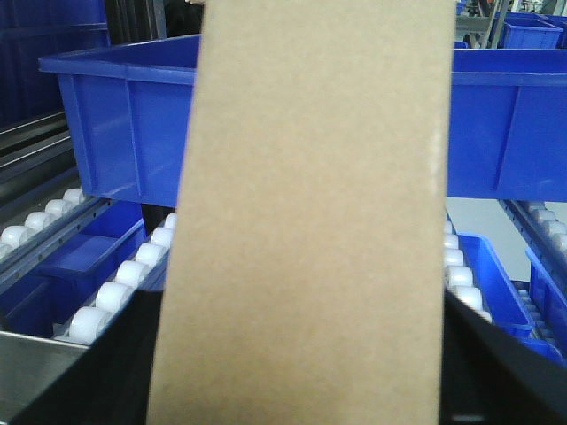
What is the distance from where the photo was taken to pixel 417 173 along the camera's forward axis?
7.7cm

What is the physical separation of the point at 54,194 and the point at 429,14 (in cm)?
66.2

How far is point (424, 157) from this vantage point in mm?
77

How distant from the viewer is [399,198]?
0.251 ft

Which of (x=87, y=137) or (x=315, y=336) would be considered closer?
(x=315, y=336)

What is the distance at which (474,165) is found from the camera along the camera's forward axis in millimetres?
535

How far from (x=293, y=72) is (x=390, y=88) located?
0.018 meters

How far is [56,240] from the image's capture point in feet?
1.678

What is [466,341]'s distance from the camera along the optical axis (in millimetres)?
87

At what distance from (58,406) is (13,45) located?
0.887 meters

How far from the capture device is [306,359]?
75mm

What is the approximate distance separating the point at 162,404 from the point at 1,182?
587 mm

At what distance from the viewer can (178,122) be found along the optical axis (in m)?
0.490

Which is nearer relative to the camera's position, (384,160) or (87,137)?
(384,160)

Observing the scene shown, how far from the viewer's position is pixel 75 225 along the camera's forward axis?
21.36 inches

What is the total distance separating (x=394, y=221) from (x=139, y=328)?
5.4 centimetres

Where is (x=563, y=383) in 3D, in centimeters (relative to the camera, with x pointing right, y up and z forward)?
(4.3, -2.8, 6.7)

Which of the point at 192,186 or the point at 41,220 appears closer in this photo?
the point at 192,186

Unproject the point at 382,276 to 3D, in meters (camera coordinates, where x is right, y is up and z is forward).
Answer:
(0.017, -0.014, 0.076)

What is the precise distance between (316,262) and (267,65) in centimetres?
3.7

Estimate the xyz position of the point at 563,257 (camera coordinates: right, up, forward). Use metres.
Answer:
(0.345, -0.073, 0.544)
